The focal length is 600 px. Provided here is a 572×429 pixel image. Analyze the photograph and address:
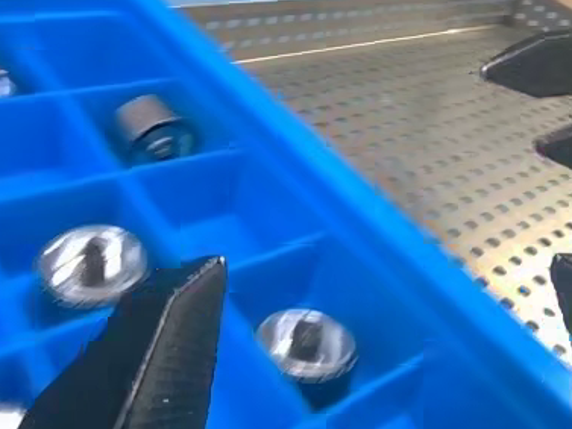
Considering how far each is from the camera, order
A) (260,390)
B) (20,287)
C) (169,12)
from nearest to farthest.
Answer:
1. (260,390)
2. (20,287)
3. (169,12)

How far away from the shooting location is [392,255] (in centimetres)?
18.6

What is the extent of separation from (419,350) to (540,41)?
142mm

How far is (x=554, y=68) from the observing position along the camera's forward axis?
241 millimetres

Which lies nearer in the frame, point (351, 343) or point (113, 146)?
point (351, 343)

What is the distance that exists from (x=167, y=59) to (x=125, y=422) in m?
0.22

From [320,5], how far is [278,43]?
0.159 feet

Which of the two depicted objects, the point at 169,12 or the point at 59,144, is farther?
the point at 169,12

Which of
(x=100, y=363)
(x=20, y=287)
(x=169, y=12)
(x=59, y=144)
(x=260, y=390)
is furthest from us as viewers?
(x=169, y=12)

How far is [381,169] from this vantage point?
12.76 inches

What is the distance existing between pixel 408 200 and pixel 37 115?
7.03 inches

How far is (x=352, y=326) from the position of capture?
201 millimetres

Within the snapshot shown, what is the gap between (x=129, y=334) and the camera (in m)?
0.07

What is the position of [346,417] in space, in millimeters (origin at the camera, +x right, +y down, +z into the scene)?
(17, 56, 161)

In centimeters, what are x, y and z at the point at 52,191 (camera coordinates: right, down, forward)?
(-7.4, -0.7, 19.3)

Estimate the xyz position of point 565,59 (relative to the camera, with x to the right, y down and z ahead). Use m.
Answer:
(0.117, -0.065, 0.239)

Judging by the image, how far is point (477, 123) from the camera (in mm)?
390

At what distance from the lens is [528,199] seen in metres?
0.33

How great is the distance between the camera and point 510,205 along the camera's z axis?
32.3 centimetres

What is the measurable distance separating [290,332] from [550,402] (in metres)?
0.08

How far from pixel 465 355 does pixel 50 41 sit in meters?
0.22

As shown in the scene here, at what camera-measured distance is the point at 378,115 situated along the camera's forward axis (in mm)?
369

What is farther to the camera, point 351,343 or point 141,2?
point 141,2
